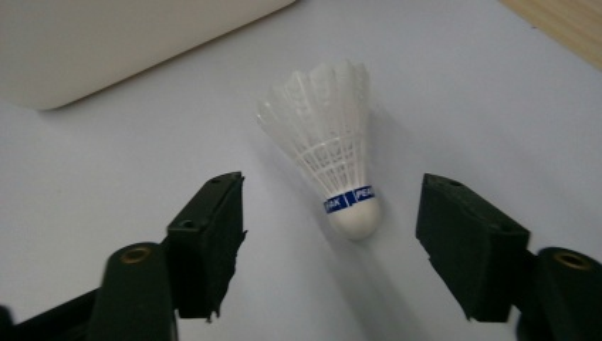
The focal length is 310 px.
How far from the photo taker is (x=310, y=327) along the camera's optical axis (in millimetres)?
143

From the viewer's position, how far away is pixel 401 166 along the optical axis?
17.5cm

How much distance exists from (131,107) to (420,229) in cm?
20.7

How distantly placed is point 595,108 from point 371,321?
178 millimetres

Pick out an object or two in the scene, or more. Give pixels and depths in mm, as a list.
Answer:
- shuttlecock (341, 152): 146 mm

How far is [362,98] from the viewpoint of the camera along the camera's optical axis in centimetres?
15.0

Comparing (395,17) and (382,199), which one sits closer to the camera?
(382,199)

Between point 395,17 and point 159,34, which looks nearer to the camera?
point 159,34

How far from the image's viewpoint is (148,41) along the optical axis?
203mm

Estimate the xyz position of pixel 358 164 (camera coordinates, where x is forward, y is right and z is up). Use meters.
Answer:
(0.149, 0.028, 0.004)

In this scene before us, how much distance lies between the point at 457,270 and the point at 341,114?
8.6 cm

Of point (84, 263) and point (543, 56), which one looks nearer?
point (84, 263)

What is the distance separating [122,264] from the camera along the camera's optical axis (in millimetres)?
63

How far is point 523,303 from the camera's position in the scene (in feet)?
0.222

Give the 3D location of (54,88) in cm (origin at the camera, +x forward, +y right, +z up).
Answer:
(20.1, -16.1, 5.4)

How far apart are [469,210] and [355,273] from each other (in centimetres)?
8.7

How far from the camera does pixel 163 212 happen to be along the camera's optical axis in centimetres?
17.8

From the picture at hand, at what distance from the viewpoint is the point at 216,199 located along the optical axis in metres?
0.082
